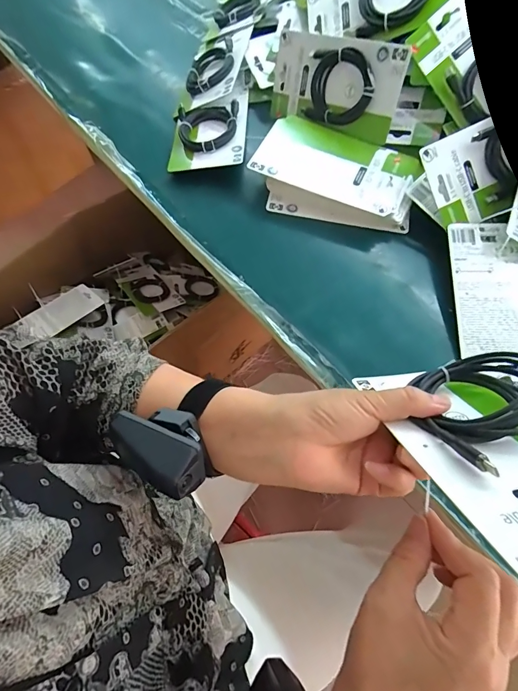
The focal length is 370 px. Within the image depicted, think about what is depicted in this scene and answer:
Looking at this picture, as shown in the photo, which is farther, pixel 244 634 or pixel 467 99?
pixel 467 99

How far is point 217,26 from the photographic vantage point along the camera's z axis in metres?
0.623

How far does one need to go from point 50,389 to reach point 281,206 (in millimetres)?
350

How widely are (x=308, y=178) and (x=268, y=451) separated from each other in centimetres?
35.8

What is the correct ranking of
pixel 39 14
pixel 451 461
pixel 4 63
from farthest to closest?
1. pixel 4 63
2. pixel 39 14
3. pixel 451 461

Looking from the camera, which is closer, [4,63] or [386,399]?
[386,399]

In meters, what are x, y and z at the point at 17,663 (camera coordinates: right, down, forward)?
(-0.104, 0.137, 0.160)

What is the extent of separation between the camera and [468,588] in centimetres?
20.1

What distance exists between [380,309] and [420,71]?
0.290 meters

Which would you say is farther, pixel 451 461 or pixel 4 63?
pixel 4 63

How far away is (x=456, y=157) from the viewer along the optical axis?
0.421m

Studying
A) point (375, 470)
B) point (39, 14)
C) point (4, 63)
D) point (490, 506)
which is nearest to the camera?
point (490, 506)

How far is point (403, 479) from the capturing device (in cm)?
24.4

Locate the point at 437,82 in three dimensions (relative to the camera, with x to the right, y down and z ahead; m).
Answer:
(0.207, -0.304, 0.432)

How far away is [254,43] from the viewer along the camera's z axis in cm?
56.0

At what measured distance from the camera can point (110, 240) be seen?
0.919m

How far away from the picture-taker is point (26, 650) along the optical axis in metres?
0.164

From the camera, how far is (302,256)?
0.457 m

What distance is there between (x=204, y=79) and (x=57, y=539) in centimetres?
61.1

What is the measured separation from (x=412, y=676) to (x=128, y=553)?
172mm

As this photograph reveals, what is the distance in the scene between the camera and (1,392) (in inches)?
9.24

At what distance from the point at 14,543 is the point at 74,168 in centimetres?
163.7

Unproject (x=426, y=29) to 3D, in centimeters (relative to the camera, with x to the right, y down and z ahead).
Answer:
(18.9, -35.7, 42.1)
